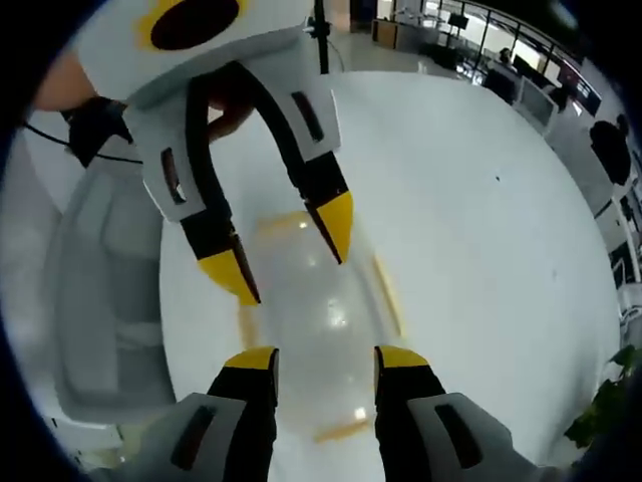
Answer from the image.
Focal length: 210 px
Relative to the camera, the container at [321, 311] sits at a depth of 8.3 in.
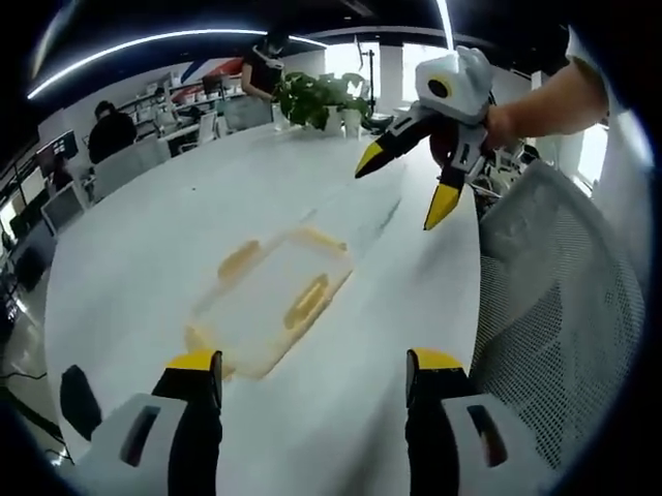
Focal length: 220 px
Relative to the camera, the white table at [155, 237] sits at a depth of 12.3 in.
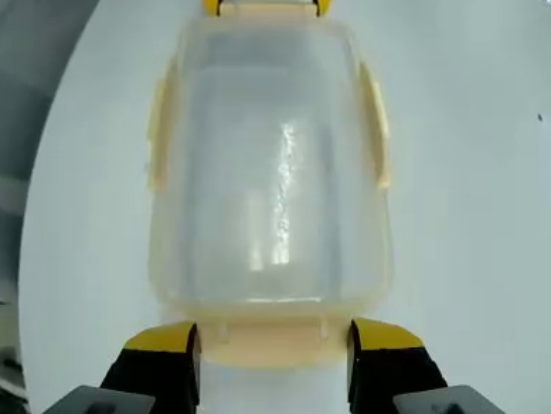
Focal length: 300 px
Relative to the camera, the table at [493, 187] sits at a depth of 9.4 in.
